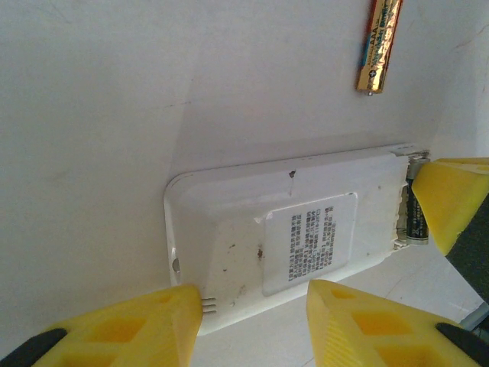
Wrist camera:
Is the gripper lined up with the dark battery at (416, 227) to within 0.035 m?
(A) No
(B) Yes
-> A
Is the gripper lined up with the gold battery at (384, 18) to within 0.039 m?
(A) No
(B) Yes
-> A
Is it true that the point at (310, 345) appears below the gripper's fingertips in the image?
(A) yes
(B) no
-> A
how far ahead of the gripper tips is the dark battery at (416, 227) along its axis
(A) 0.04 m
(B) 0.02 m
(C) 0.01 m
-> A
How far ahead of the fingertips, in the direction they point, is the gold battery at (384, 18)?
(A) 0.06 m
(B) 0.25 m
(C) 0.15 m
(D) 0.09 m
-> A
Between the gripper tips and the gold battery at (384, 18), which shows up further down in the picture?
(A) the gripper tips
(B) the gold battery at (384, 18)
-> A
